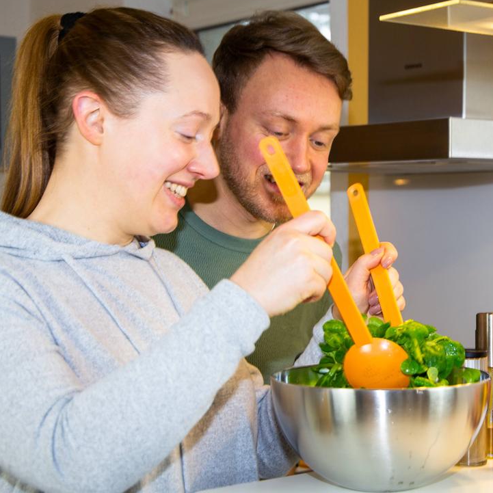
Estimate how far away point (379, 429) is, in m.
0.985
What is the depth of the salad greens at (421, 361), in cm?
104.6
